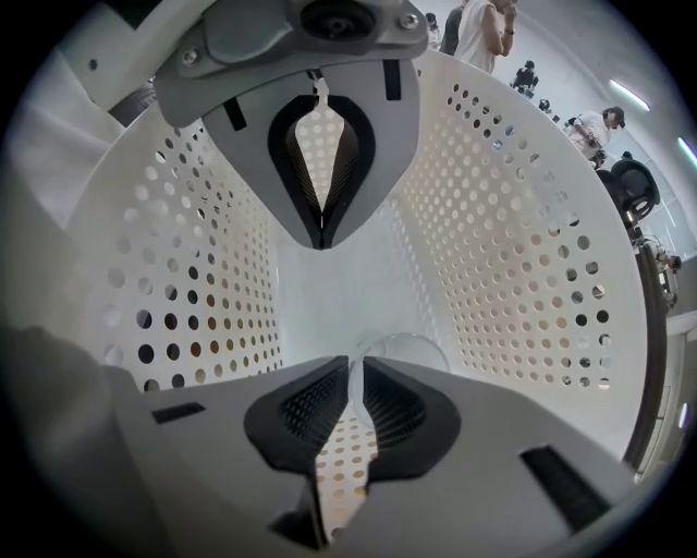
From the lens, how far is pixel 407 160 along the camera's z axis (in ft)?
0.21

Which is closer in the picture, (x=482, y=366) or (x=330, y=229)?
(x=330, y=229)

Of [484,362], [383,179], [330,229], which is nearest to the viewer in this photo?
[383,179]

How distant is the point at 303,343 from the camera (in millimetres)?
216

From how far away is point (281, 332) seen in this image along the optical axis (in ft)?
0.70

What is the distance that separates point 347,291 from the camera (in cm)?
24.1

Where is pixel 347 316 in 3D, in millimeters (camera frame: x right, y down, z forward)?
(-6, 57, 232)

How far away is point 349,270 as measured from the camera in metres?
0.25

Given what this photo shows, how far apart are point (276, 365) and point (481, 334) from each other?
253mm

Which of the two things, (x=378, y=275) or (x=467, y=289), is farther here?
(x=378, y=275)

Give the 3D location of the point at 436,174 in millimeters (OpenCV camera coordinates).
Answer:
(108, -131, 181)

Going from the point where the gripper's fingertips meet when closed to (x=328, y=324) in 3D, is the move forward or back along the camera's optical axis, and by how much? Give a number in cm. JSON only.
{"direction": "forward", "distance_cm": 12.1}

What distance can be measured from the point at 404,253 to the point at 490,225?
13.9 cm

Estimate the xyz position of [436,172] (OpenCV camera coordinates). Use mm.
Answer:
(108, -133, 179)

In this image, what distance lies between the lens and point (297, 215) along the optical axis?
8.1cm

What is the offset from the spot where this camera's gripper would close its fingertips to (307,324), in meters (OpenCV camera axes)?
(-0.056, 0.015, 0.118)

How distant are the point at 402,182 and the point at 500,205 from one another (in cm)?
17.6

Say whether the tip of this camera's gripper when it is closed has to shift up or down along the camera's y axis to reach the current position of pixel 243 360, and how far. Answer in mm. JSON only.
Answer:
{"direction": "down", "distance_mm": 23}

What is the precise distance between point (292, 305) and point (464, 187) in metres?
0.26

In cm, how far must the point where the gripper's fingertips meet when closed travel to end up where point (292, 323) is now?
14.1

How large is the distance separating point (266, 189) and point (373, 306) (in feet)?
0.67

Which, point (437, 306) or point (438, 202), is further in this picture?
point (437, 306)

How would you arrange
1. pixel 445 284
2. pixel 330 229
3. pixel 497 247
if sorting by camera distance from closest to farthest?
pixel 330 229 < pixel 497 247 < pixel 445 284

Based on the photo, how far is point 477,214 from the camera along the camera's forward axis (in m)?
0.14

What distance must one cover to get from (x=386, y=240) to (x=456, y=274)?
4.71 inches

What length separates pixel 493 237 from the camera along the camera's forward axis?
0.428 feet

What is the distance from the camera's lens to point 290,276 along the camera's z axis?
24.1 cm
